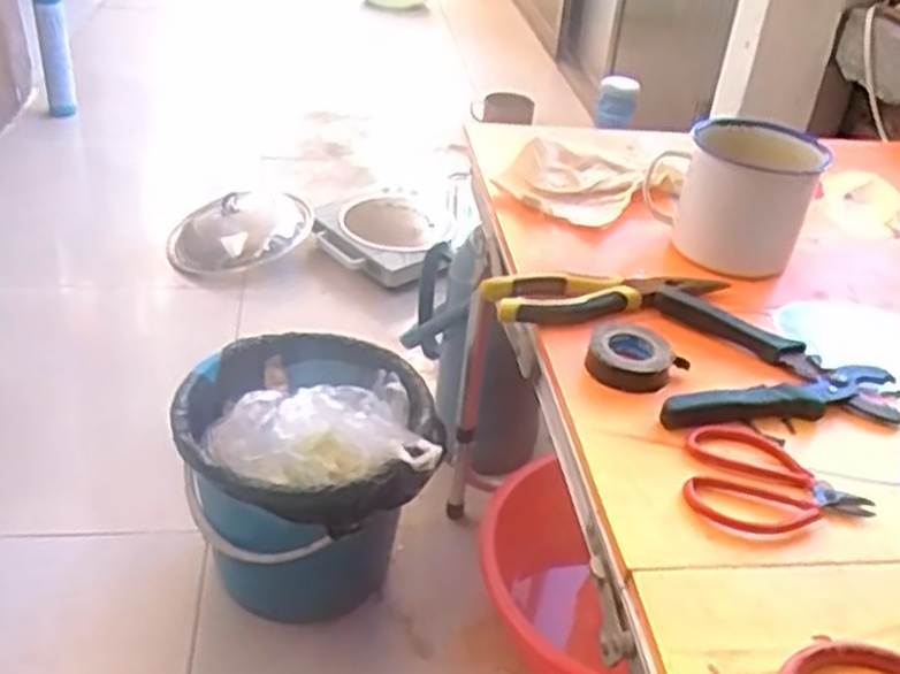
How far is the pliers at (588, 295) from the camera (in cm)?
63.6
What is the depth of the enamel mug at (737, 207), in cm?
70.8
